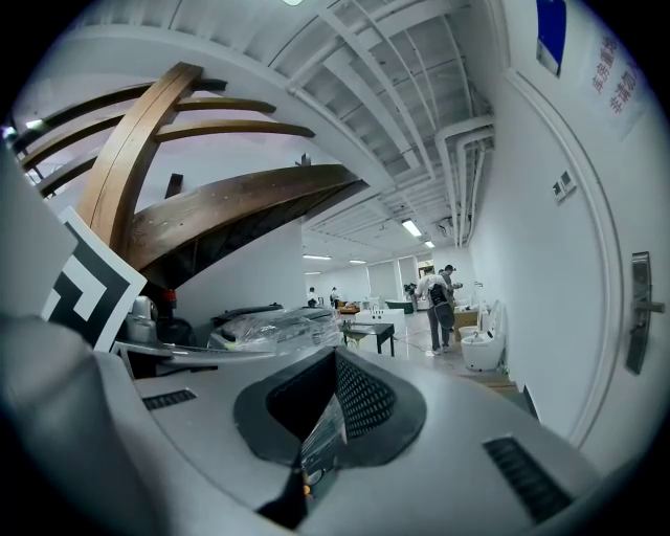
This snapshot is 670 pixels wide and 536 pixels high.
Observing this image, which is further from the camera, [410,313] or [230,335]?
[410,313]

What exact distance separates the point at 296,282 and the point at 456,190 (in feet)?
8.679

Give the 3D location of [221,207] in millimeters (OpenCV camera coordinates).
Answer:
(-464, -255, 544)

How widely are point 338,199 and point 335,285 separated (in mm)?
3438

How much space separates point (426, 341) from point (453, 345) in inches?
25.77

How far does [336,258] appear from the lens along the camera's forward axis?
4.542 metres

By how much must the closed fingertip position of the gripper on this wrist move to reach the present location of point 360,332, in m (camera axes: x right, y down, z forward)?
(0.370, 0.826, 2.019)

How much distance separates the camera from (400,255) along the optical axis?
4.623 meters

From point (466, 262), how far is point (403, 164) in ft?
13.501

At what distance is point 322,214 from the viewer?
2.343 meters

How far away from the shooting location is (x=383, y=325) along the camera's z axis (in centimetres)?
227.7

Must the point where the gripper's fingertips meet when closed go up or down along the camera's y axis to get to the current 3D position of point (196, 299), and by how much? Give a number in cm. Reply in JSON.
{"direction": "down", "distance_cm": 24.3}

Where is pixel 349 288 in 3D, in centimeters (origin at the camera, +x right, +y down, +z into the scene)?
(45.9, 59.6, 503.3)

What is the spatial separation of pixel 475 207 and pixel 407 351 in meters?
3.047

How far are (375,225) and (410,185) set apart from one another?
161.1 centimetres

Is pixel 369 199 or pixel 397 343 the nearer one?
pixel 369 199

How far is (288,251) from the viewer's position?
2265mm

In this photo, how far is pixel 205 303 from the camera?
4.339 ft

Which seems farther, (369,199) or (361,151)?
(369,199)

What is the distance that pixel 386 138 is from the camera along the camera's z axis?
1275 millimetres

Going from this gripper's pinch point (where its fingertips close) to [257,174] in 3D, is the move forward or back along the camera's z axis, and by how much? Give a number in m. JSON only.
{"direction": "forward", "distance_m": 0.574}

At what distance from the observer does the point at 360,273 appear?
16.166 feet

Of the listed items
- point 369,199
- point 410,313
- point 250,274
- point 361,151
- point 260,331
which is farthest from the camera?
point 410,313

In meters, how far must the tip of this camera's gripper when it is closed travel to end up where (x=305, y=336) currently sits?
0.687

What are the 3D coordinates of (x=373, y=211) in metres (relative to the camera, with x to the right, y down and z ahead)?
(0.688, -1.038, 2.702)

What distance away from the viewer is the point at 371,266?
499.3 cm

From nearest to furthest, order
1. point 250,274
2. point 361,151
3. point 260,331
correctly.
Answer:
point 260,331 < point 361,151 < point 250,274
